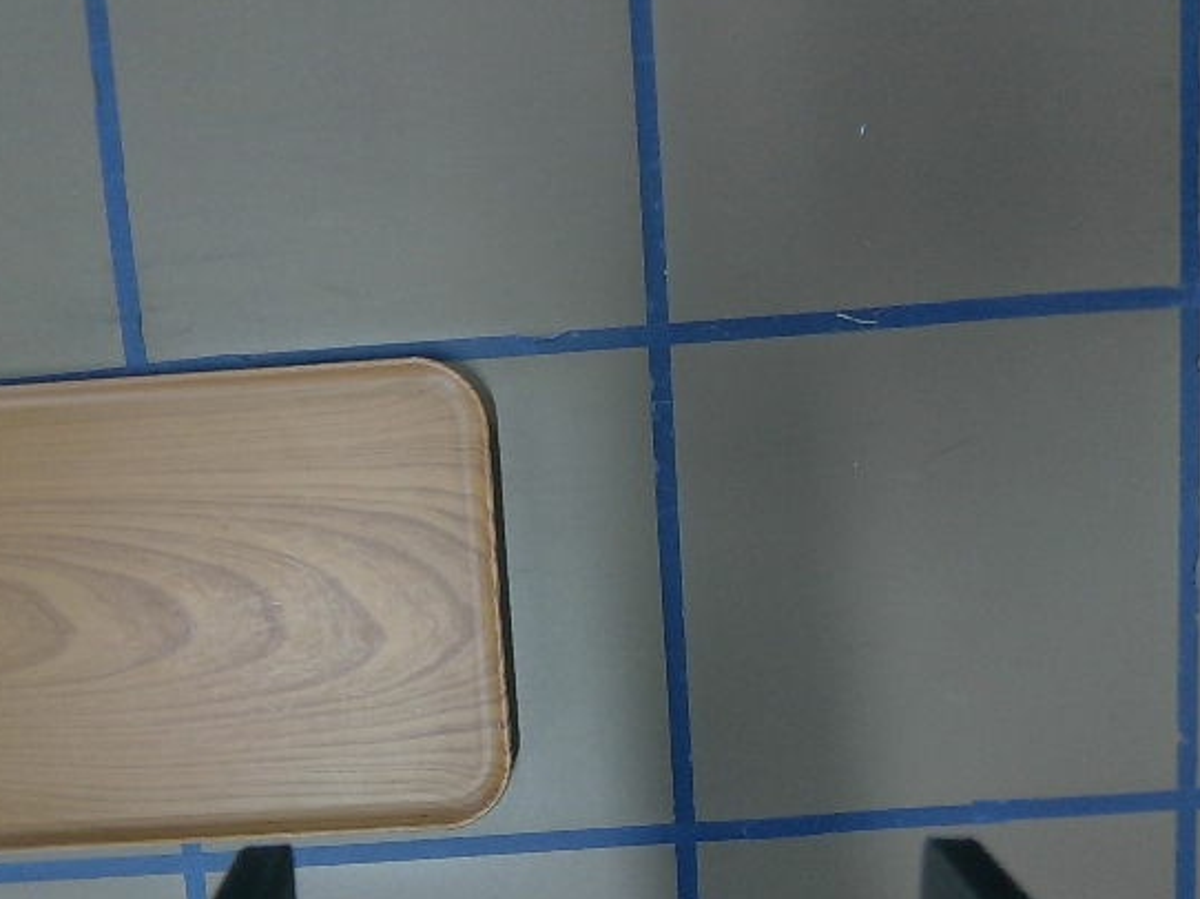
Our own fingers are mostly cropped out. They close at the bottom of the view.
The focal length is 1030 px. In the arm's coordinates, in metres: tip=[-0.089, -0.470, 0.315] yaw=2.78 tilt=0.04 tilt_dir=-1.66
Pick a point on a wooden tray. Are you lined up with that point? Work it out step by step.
Wooden tray: at (189, 605)
Where the gripper would land: (562, 571)
Error right in the image ≈ -0.180 m
Error up in the image ≈ -0.013 m
Image right, in the arm's axes = (cos(yaw), sin(yaw)) = (cos(2.78), sin(2.78)) = (-0.935, 0.354)
Image up, in the arm's axes = (-sin(yaw), cos(yaw)) = (-0.354, -0.935)
Move = error right * image right + error up * image up = -0.180 * (-0.935, 0.354) + (-0.013) * (-0.354, -0.935) = (0.173, -0.052) m
Goal = tip + move = (-0.089, -0.470) + (0.173, -0.052) = (0.084, -0.522) m
Length of the move = sqrt(0.173^2 + (-0.052)^2) = 0.181 m
Lined up (within 0.02 m)? 0.181 >= 0.02, so no
